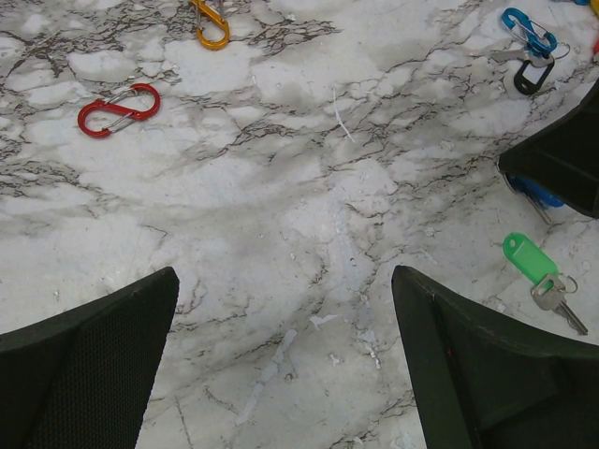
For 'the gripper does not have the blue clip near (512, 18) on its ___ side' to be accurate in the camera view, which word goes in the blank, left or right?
left

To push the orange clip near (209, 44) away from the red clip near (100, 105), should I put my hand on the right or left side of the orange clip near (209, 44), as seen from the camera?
left

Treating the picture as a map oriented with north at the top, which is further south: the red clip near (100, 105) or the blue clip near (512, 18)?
the red clip

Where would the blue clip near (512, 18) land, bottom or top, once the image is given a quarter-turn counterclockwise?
top

